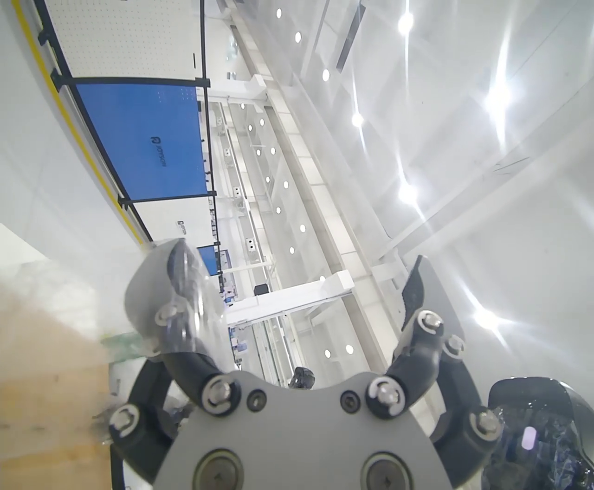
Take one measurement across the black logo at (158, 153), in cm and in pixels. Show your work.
Real size ~ 31.6 cm
Opposite edges: (154, 136), (162, 166)
Apparent size = sqrt((162 - 154)**2 + (166 - 136)**2) = 31 px
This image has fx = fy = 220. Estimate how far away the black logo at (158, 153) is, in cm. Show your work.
Distance = focal length * real size / apparent size = 220 * 31.6 / 31 = 224.3 cm
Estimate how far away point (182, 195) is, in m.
2.889
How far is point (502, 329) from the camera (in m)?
3.793
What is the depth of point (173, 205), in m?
2.980
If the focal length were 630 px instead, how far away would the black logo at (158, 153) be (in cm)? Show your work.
Distance = focal length * real size / apparent size = 630 * 31.6 / 31 = 642.2 cm
